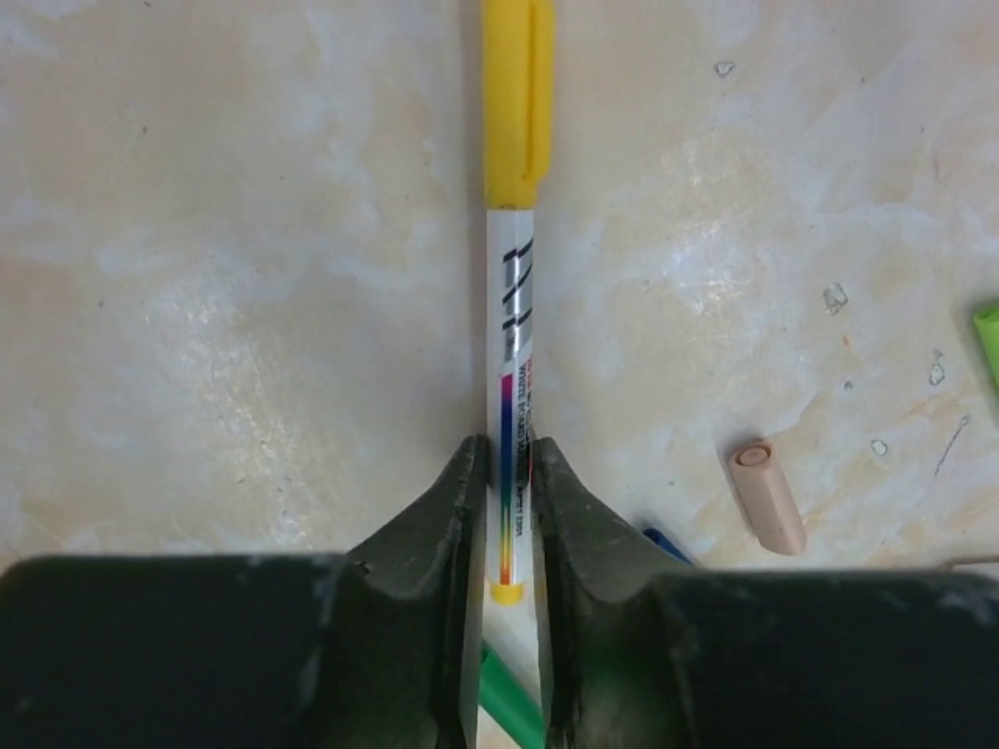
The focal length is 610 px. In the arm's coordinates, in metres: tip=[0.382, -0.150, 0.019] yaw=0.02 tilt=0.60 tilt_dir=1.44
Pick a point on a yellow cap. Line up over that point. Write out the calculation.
Yellow cap: at (519, 27)
Where the gripper would land: (511, 453)
Offset right in the picture ~ 0.001 m
Offset up in the picture ~ 0.091 m
Picture right, in the arm's axes = (cos(yaw), sin(yaw)) = (cos(0.02), sin(0.02)) = (1.000, 0.020)
Picture up, in the arm's axes = (-sin(yaw), cos(yaw)) = (-0.020, 1.000)
Move = offset right * picture right + offset up * picture up = 0.001 * (1.000, 0.020) + 0.091 * (-0.020, 1.000) = (-0.001, 0.091) m
Target = tip + move = (0.382, -0.150) + (-0.001, 0.091) = (0.381, -0.059) m
Distance to move = sqrt((-0.001)**2 + 0.091**2) = 0.091 m
Already lined up (within 0.02 m)? 0.091 >= 0.02, so no
